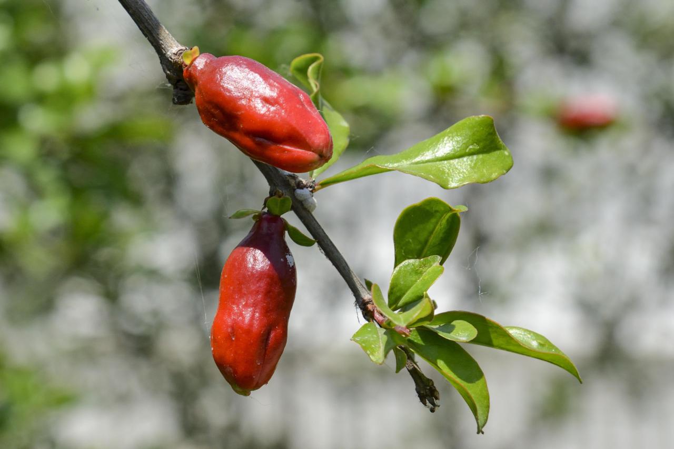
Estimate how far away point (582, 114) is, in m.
1.490
